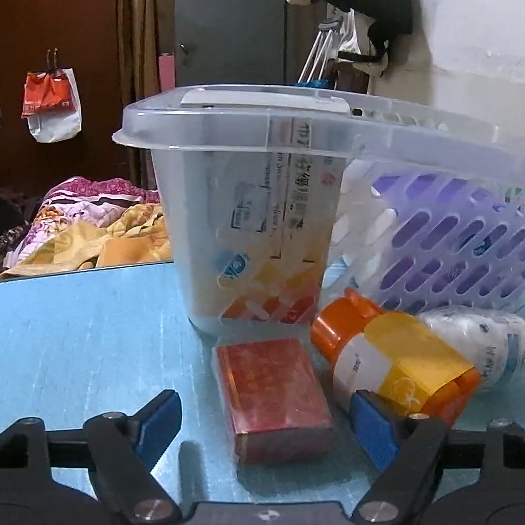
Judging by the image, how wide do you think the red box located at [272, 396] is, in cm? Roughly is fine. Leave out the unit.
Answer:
4
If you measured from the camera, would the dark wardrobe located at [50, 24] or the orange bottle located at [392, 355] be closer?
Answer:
orange bottle
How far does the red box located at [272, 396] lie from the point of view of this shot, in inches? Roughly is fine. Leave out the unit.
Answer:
6
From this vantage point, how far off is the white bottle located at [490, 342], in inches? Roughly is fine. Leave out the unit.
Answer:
7
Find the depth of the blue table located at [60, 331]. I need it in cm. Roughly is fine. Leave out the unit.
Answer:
22
